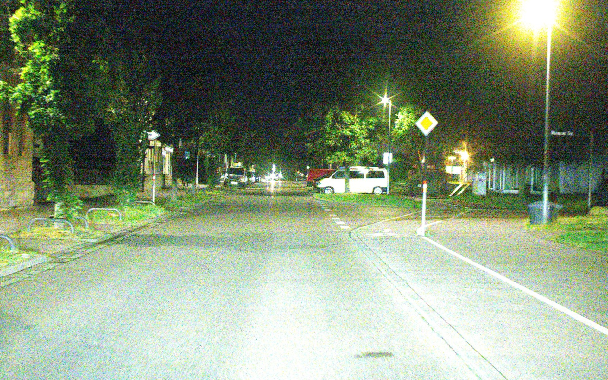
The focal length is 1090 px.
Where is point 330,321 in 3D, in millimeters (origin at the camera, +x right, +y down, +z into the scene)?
(291, 1397, 11258)

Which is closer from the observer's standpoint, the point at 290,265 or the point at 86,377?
the point at 86,377

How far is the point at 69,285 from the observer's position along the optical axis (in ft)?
48.2

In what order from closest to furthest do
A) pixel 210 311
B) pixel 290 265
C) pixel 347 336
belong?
pixel 347 336, pixel 210 311, pixel 290 265

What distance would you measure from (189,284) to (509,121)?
140 feet

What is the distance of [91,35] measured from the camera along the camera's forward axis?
79.2ft

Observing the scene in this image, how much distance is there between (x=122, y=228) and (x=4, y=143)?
7773 millimetres

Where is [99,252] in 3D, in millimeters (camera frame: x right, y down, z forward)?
(-3807, 1240, 20416)

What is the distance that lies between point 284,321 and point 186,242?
12.7 meters

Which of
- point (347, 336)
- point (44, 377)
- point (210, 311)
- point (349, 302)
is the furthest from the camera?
point (349, 302)

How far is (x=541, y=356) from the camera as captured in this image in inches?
354

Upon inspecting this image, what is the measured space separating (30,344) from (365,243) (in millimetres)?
14387

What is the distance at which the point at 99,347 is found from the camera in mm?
9449

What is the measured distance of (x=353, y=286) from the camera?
581 inches

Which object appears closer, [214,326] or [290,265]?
[214,326]

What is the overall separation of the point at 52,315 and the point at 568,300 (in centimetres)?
610

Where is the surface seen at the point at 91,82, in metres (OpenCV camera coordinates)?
(-4.61, -2.26, 23.84)

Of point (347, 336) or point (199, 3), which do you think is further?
point (199, 3)

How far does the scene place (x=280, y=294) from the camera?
13685 millimetres

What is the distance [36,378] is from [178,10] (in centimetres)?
4101

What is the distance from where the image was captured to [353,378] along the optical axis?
8.13 metres

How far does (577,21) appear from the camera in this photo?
48573 mm

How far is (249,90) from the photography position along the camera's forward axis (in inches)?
2334
